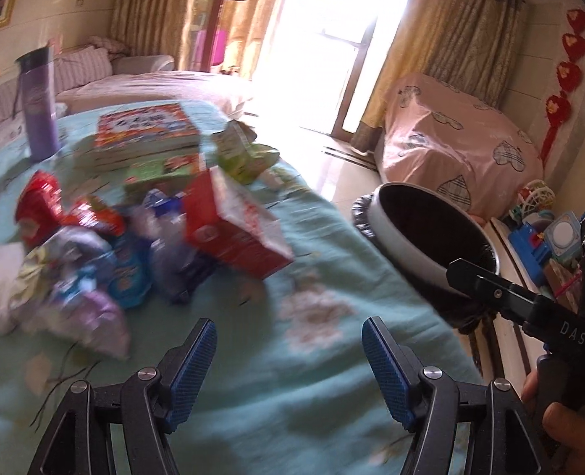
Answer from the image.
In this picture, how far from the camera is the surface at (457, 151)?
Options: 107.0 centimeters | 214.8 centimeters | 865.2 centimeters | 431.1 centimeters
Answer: 107.0 centimeters
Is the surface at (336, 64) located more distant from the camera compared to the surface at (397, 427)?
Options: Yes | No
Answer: Yes
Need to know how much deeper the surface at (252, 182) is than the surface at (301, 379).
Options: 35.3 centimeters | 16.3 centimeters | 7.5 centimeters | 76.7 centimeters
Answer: 16.3 centimeters
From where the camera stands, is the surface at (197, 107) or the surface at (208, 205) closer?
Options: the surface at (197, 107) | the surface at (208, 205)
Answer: the surface at (208, 205)
